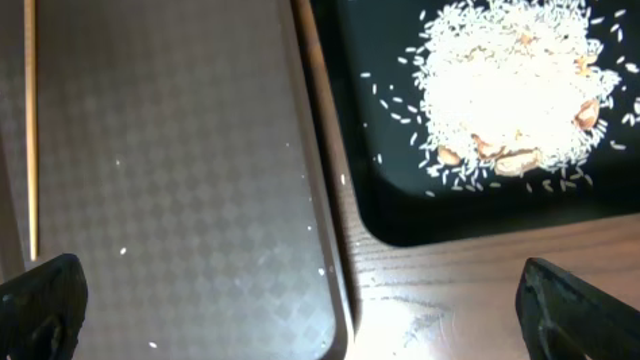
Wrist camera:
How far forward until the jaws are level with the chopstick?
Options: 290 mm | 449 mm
290 mm
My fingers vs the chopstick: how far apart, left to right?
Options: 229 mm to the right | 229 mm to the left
229 mm to the left
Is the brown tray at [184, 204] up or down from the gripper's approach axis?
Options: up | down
down
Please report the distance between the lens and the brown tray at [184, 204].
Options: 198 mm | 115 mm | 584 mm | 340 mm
340 mm
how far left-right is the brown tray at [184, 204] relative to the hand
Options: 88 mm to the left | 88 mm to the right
88 mm to the left
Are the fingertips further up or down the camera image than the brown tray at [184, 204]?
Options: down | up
down
